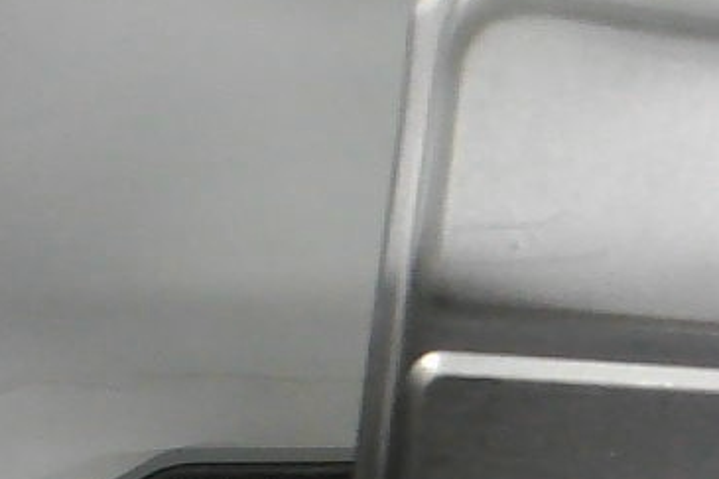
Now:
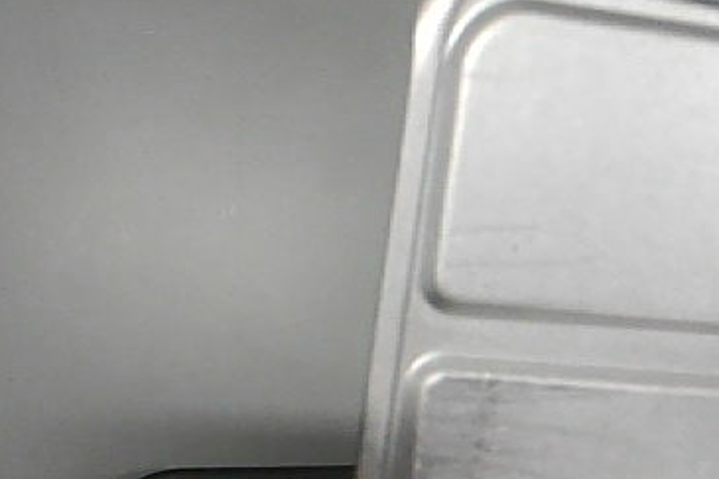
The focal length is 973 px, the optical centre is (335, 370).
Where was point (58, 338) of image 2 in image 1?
[69, 333]
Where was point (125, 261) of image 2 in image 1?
[136, 256]
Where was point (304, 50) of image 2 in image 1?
[316, 45]
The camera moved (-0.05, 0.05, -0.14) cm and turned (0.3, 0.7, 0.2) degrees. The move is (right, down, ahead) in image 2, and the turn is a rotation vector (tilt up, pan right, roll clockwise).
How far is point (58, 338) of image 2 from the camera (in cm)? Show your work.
Same point in image 1: (69, 333)
Lens distortion: small
With the camera's turn undone = (69, 333) rotated by (-0.3, -0.7, -0.2) degrees = (56, 339)
Disparity in x = 56 − 58 = -2 px, too small to triangulate
Estimated depth ≈ 91.7 cm
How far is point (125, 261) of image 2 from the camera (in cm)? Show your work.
Same point in image 1: (136, 256)
Lens distortion: small
With the camera's turn undone = (136, 256) rotated by (-0.3, -0.7, -0.2) degrees = (123, 262)
Disparity in x = 123 − 125 = -2 px, too small to triangulate
Estimated depth ≈ 92.8 cm
